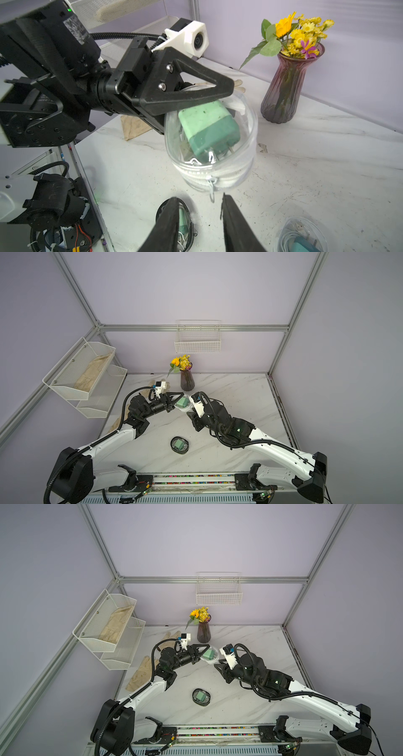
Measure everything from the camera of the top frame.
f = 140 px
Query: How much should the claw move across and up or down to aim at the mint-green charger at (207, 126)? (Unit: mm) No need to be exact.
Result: 6mm to the right, then 34mm up
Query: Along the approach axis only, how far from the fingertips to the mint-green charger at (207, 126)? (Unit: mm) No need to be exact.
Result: 39mm
